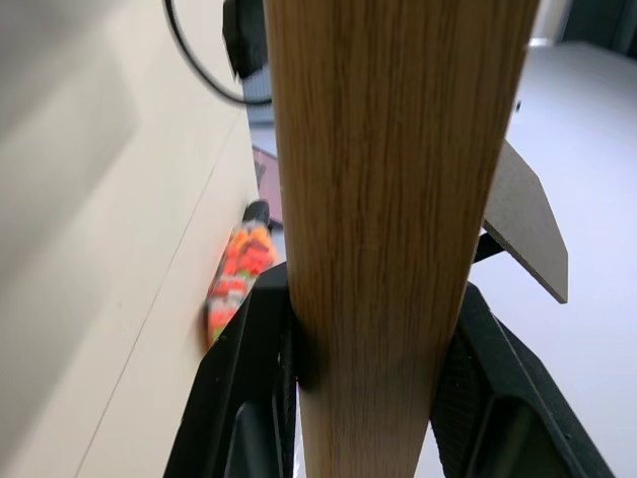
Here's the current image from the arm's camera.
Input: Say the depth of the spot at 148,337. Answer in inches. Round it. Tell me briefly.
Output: The spot at 148,337 sits 13 in from the camera.
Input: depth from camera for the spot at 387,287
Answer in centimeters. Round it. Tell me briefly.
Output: Measured from the camera, the spot at 387,287 is 6 cm away.
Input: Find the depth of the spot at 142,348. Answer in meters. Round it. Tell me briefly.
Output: From where the picture was taken, the spot at 142,348 is about 0.33 m away.
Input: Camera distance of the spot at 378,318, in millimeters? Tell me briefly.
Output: Along the camera's viewing axis, the spot at 378,318 is 64 mm out.
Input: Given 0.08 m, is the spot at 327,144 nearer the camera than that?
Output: yes
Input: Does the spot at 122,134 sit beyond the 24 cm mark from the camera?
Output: yes
